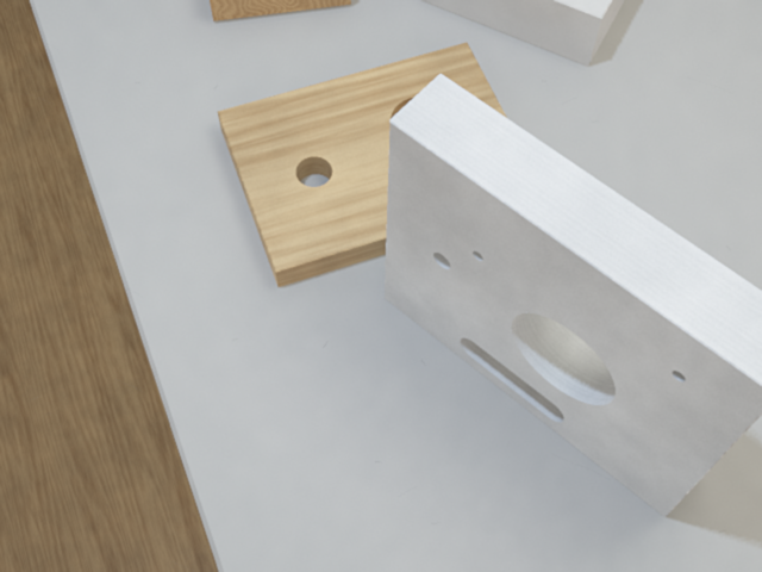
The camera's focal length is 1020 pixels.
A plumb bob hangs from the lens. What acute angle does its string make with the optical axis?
28°.
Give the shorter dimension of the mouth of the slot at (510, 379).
1.5 centimeters.
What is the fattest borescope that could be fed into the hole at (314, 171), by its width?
1.8 centimeters.
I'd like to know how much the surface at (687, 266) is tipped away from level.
0°.
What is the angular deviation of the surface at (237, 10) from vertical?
0°.
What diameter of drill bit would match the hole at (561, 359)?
4.9 centimeters.
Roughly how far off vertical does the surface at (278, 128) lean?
90°.
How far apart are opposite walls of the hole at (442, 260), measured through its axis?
0.9 centimeters.
